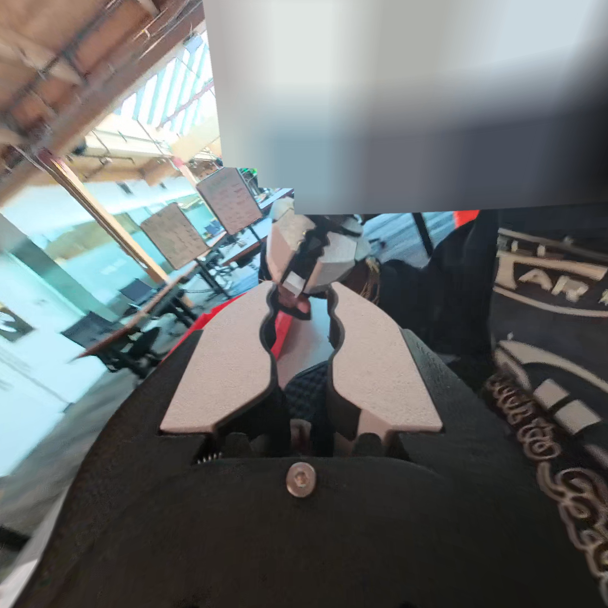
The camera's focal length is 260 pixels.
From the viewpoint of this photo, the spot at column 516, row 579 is 0.04 metres away.
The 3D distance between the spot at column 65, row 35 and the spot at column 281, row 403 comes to 4.80 metres.
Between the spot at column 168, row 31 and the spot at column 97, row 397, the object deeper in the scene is the spot at column 97, row 397.
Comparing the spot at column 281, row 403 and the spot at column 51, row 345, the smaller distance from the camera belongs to the spot at column 281, row 403.
